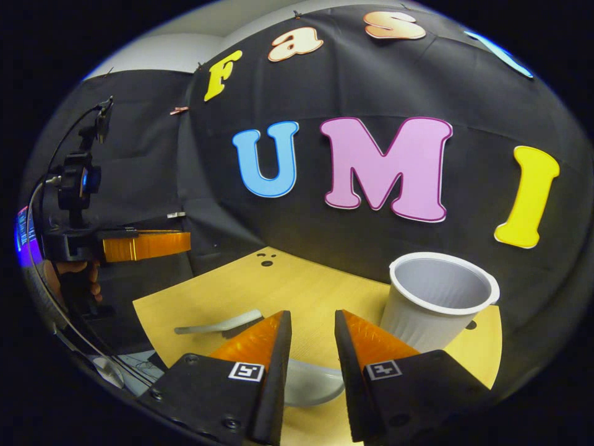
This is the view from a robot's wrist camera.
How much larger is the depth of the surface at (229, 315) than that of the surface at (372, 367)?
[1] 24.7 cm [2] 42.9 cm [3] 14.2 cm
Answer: 2
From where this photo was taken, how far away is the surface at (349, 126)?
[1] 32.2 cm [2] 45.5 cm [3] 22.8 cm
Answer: 2
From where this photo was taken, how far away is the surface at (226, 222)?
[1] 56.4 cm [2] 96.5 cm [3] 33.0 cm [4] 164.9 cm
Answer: 2
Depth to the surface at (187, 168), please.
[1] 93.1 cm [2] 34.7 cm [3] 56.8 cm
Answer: 1
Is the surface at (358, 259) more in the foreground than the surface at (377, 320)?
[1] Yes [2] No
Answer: 2
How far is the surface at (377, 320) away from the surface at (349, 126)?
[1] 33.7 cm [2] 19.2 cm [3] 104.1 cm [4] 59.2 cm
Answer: 4
